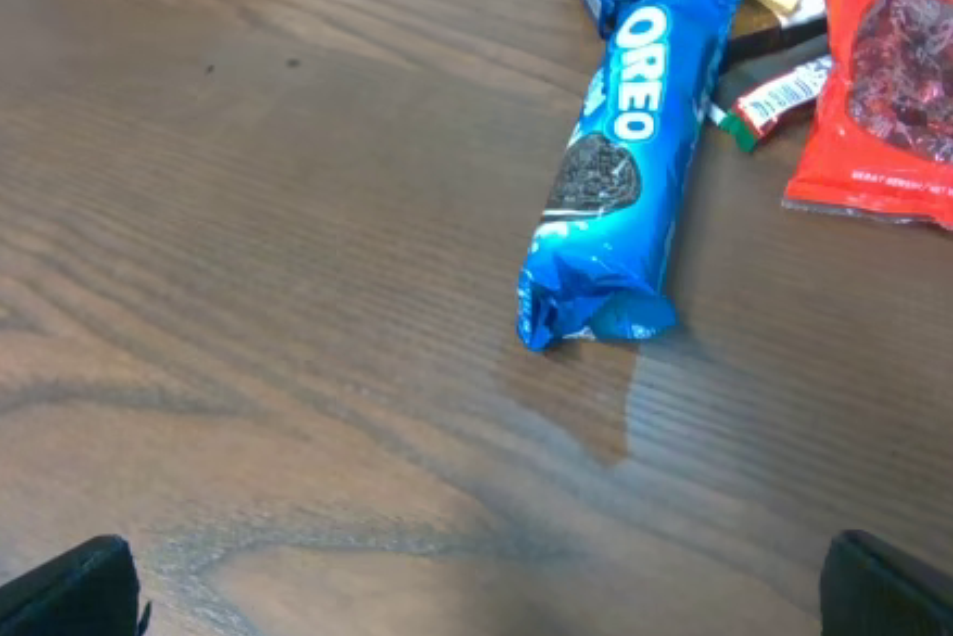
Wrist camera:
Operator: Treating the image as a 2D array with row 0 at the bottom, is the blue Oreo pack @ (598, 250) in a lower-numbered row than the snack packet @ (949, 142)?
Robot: Yes
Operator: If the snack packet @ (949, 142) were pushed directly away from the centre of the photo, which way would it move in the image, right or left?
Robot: Right
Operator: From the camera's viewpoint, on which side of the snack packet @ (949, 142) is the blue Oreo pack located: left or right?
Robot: Left
